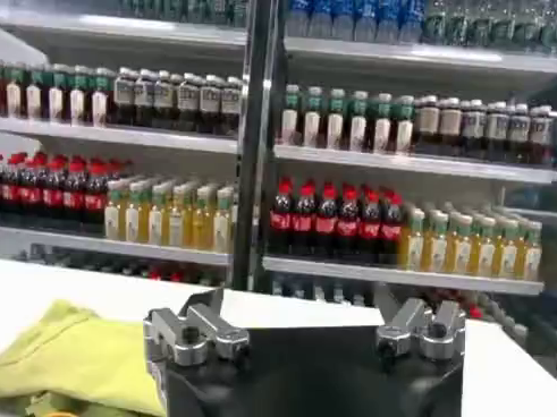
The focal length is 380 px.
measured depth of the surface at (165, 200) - 1.25 m
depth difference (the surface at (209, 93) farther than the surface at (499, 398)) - 0.81 m
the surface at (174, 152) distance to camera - 1.50 m
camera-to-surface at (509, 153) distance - 1.18 m
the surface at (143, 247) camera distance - 1.22 m
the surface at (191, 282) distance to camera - 1.33 m
